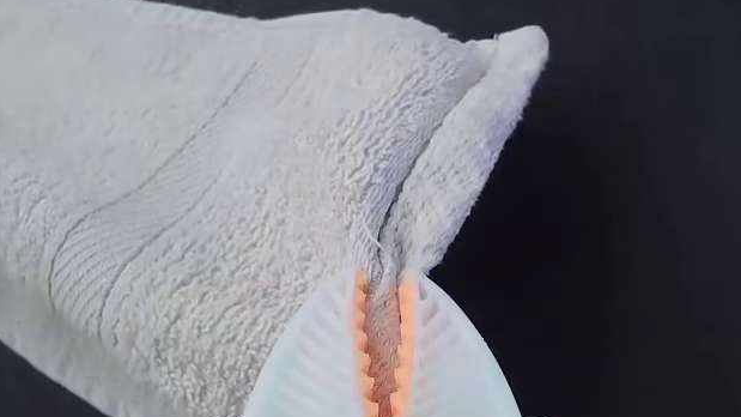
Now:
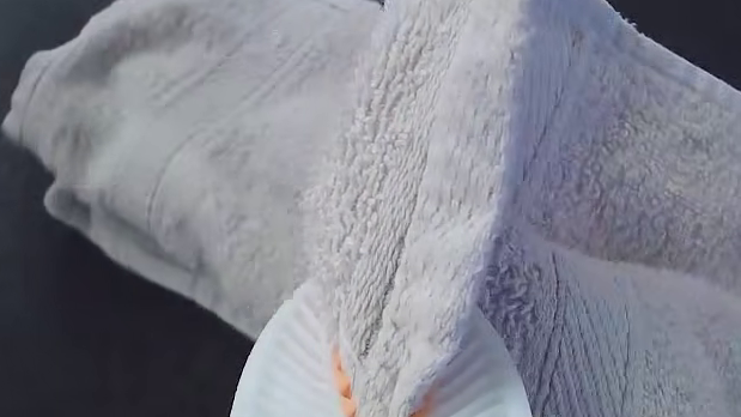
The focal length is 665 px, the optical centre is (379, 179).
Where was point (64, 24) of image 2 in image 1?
out of view
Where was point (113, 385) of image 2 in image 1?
out of view
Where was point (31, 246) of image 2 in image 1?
out of view
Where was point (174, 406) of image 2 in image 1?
out of view
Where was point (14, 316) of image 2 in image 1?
out of view
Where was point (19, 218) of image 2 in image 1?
out of view
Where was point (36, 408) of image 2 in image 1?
out of view
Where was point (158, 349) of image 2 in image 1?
out of view
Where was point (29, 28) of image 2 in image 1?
out of view
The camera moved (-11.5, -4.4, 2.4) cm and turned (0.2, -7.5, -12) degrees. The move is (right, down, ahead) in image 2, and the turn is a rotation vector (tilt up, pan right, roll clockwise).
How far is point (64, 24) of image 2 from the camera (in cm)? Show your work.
Same point in image 1: out of view, so can't triangulate
Depth ~ 31.8 cm
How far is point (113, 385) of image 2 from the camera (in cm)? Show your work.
Same point in image 1: out of view, so can't triangulate
Depth ~ 23.3 cm
